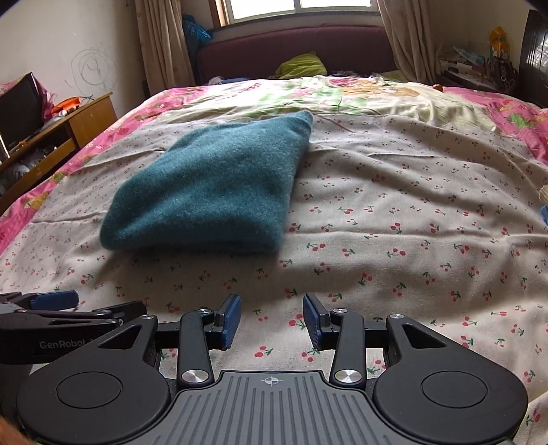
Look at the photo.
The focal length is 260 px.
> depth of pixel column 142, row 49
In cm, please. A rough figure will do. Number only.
176
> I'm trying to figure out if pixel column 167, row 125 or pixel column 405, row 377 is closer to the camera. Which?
pixel column 405, row 377
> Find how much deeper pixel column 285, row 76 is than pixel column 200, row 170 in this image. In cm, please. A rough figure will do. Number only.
139
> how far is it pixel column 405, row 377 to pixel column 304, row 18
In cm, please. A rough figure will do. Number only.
236
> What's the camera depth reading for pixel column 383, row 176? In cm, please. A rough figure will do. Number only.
34
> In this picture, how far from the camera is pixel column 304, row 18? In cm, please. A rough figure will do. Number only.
165
